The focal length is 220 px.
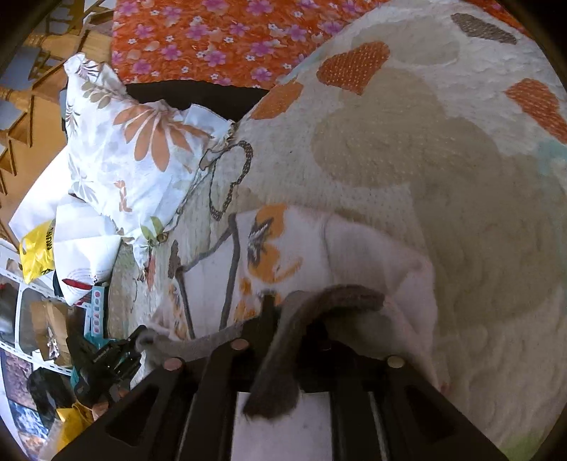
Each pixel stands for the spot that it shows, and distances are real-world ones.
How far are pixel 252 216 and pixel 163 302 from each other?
0.28 metres

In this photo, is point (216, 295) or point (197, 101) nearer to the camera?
point (216, 295)

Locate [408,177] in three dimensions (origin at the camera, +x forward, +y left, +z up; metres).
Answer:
(0.112, -0.078, 0.040)

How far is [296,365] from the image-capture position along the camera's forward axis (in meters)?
0.08

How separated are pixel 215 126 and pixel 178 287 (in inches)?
10.54

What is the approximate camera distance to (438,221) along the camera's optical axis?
0.10m

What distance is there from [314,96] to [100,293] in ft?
3.02

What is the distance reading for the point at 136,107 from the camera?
24.3 cm

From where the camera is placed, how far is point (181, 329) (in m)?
0.27

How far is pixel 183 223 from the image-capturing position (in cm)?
35.3

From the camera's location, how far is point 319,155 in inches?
6.45

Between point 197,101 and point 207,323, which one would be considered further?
point 197,101

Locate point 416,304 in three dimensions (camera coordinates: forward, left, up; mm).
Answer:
(82, -62, -27)

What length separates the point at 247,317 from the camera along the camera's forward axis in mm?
166

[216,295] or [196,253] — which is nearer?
[216,295]

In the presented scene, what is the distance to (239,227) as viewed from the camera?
20.1cm

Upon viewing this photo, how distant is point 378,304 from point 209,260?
0.19 metres

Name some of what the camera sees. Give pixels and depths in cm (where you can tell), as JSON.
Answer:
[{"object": "hem", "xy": [340, 294], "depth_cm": 9.5}, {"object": "quilt", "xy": [461, 159]}, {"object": "yellow bag", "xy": [35, 248]}, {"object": "garment", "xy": [354, 248], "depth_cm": 11.8}]
